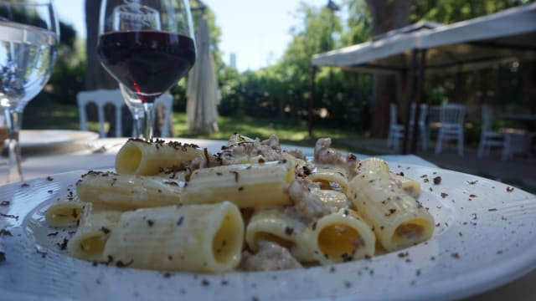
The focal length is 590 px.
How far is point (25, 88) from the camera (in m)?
1.316
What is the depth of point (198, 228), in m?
1.044
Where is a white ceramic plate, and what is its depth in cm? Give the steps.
Pixel: (53, 137)
Opposite edges: (19, 140), (98, 135)
Size in pixels = √((98 - 19)² + (140 - 135)²) = 79 px
Real size ≈ 22.8 cm
Distance = focal length · real size / size in pixels = 590 · 22.8 / 79 = 170.3 cm
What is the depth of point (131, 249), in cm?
102.8
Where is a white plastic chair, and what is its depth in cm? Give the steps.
Pixel: (118, 106)
Opposite edges: (78, 105), (171, 114)
Size in pixels = √((171 - 78)² + (114 - 105)²) = 93 px
Real size ≈ 46.4 cm
Distance = focal length · real size / size in pixels = 590 · 46.4 / 93 = 294.4 cm
